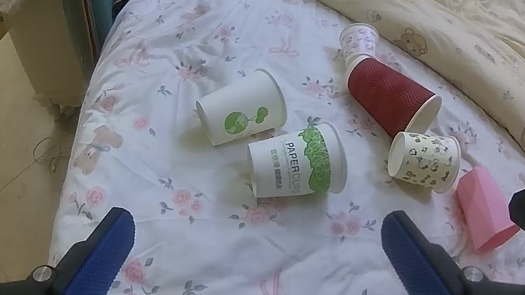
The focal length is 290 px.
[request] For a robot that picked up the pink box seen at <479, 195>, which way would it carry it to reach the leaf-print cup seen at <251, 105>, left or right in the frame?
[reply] left
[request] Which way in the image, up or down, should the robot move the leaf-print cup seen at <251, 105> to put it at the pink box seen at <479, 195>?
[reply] down
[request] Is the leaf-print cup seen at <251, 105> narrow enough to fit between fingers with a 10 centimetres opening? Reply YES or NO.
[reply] YES.
